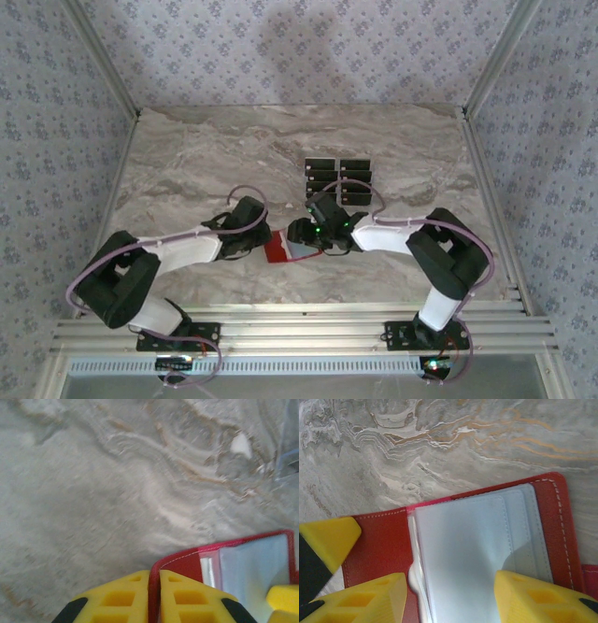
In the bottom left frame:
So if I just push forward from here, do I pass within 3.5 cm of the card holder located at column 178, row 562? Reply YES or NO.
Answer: YES
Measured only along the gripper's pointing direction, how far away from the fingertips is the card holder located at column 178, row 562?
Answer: 2.4 cm from the fingertips.
